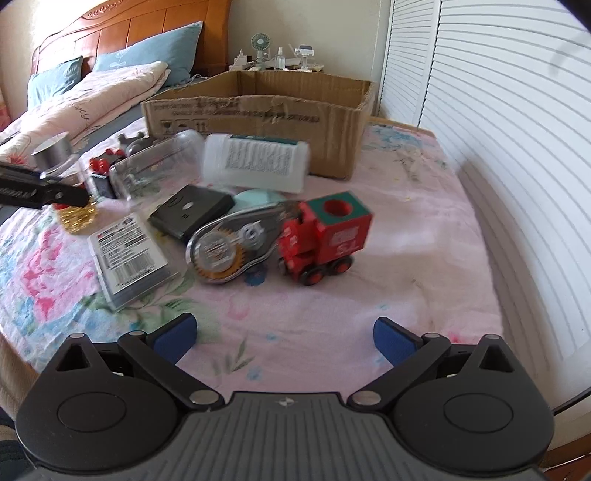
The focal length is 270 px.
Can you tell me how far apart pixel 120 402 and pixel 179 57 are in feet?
4.658

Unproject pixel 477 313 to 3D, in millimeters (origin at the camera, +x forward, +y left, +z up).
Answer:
(158, -135, -42)

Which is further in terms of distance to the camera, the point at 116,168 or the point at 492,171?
the point at 492,171

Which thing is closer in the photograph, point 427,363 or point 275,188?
point 427,363

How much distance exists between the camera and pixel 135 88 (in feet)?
2.718

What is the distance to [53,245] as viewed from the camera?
0.653ft

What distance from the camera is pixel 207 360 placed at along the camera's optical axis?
0.138 metres

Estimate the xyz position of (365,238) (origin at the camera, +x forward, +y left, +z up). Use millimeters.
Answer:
(168, -50, 9)

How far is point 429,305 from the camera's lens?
0.162 m

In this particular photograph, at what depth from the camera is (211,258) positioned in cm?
17.2

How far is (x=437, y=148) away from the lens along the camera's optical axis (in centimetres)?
35.7

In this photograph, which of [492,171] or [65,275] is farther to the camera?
[492,171]

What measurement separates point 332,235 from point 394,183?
0.161 metres

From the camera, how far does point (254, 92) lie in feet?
1.470

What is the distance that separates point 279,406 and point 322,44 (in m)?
1.637

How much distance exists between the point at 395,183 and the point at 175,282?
0.232 metres

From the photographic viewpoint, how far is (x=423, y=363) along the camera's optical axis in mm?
69

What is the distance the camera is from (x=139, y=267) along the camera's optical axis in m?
0.170

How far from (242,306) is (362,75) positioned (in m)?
1.587

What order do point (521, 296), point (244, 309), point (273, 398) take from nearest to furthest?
point (273, 398) < point (244, 309) < point (521, 296)

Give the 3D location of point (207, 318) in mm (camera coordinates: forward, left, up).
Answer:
(157, 47, -38)

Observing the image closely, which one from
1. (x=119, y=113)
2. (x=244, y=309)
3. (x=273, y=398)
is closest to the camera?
(x=273, y=398)

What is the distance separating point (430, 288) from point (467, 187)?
411mm
